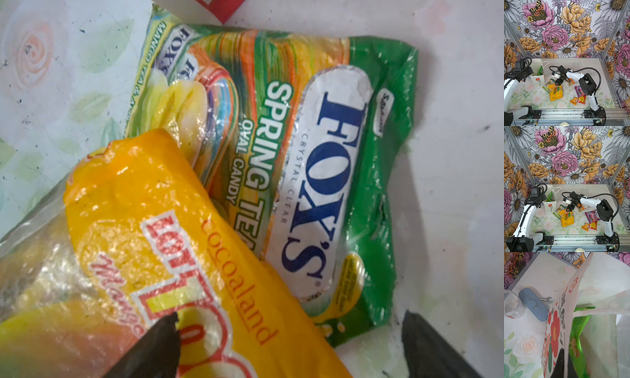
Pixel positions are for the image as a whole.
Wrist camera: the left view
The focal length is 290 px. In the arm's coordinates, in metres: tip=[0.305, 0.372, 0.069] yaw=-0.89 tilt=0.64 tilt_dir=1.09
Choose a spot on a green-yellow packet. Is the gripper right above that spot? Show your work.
Green-yellow packet: at (300, 145)
Going straight down, the gripper lands at: (286, 332)
Error right in the picture ≈ -0.001 m
Error up in the picture ≈ 0.062 m
Picture right, in the arm's axes = (cos(yaw), sin(yaw)) = (cos(-0.89), sin(-0.89)) = (0.629, -0.777)
Picture up, in the arm's axes = (-sin(yaw), cos(yaw)) = (0.777, 0.629)
Move = error right · picture right + error up · picture up = -0.001 · (0.629, -0.777) + 0.062 · (0.777, 0.629) = (0.048, 0.040) m
New position = tip + move = (0.305, 0.372) + (0.048, 0.040) = (0.353, 0.412) m
Distance to move = √(0.048² + 0.040²) = 0.062 m
Lined up (within 0.02 m)? 0.062 ≥ 0.02, so no
